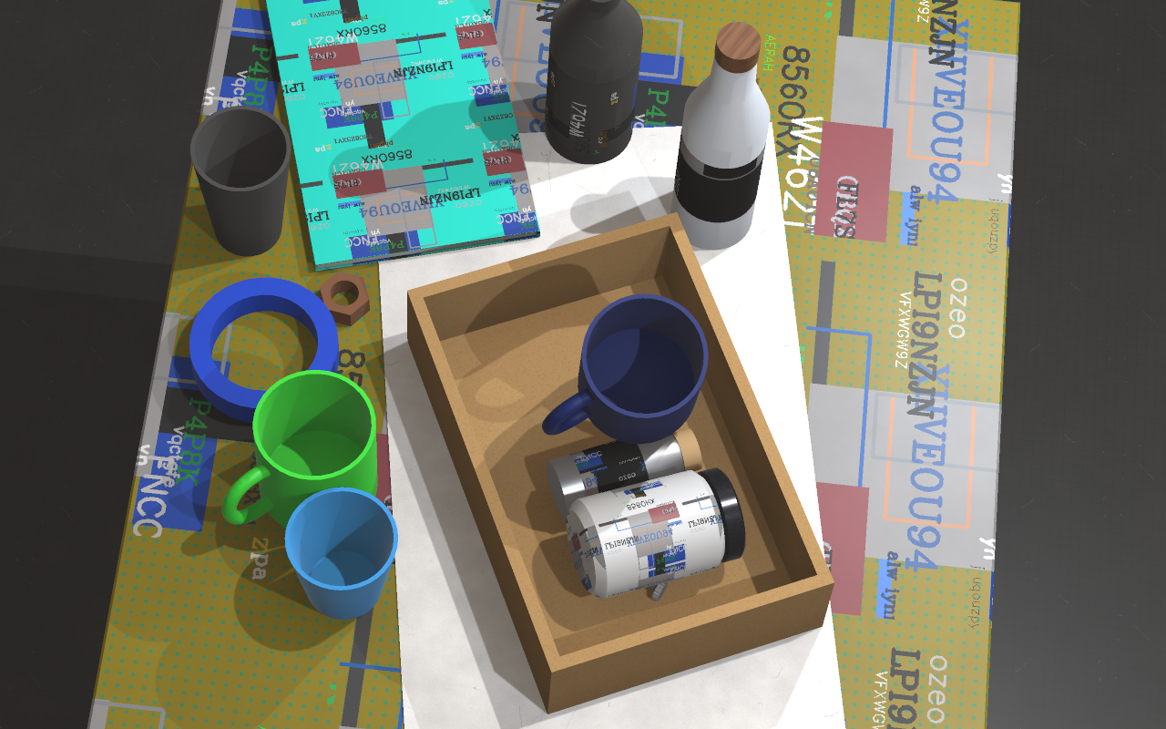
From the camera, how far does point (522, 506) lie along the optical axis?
2.260 meters

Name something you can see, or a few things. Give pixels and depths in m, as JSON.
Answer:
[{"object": "mug", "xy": [637, 371], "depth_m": 2.244}]

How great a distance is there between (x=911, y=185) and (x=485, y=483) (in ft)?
1.408

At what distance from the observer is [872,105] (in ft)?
7.972

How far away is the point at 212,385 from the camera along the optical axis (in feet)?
7.451

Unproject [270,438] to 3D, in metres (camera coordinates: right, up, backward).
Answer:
(-0.216, -0.051, -2.249)

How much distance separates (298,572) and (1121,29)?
138.7cm

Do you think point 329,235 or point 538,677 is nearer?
point 538,677

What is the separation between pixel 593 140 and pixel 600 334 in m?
0.205

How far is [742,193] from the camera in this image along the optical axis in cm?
230.2

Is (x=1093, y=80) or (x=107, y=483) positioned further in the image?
(x=1093, y=80)

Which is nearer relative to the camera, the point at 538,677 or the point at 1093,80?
the point at 538,677

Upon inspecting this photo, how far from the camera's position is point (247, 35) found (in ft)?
7.985

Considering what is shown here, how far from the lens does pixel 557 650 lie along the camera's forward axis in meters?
2.134

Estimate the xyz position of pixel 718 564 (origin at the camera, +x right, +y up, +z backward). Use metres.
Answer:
(0.092, -0.135, -2.202)

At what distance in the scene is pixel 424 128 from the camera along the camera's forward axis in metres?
2.390

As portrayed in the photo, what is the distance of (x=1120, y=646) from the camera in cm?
292.9

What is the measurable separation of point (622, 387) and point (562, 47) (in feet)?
0.802
